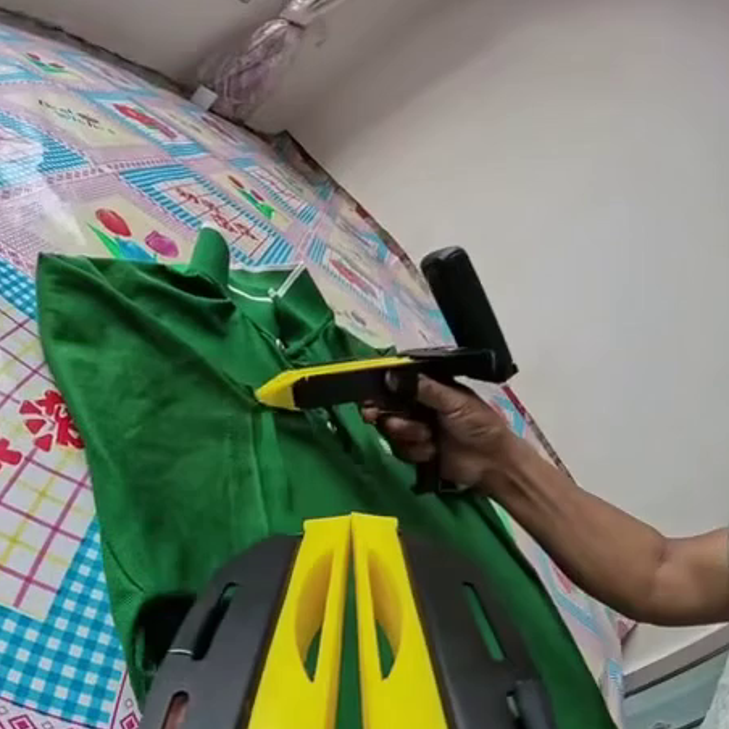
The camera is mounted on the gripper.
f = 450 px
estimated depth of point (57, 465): 25.4 cm
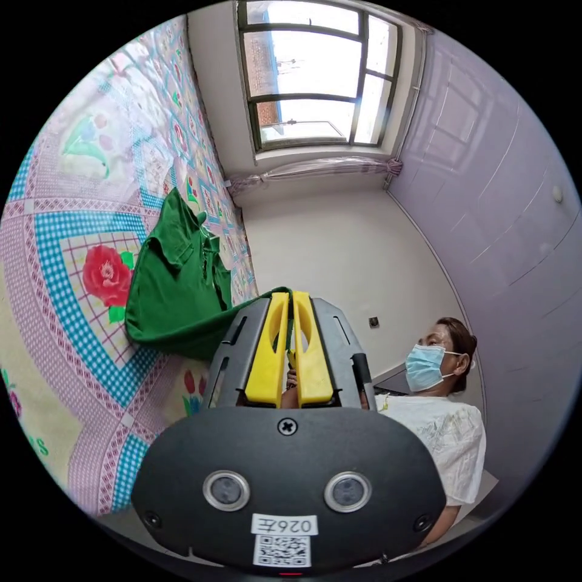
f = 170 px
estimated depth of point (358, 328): 172.3 cm
